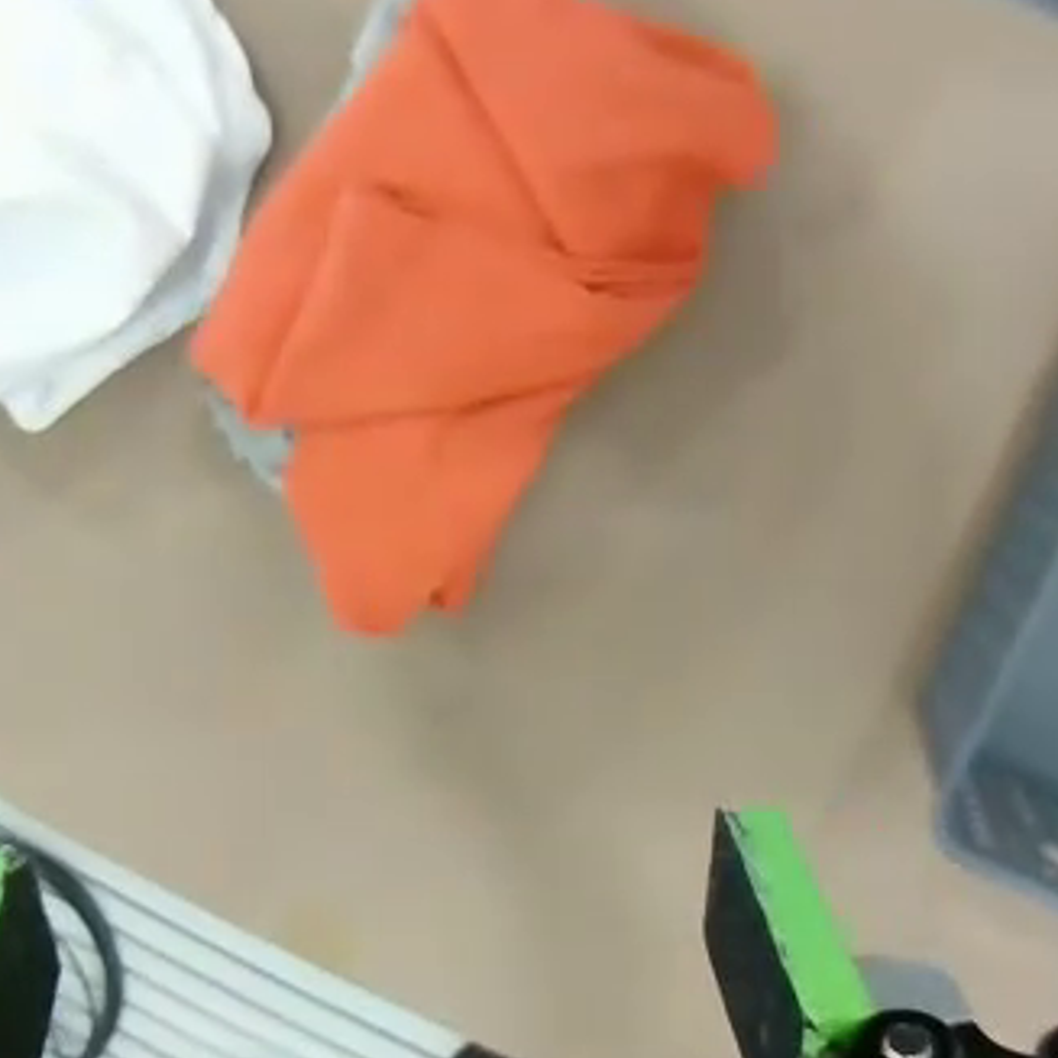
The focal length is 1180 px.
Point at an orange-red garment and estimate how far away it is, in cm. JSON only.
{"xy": [480, 237], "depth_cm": 45.6}
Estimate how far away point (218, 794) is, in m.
0.622
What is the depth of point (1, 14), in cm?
43.5
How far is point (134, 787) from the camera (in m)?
0.635
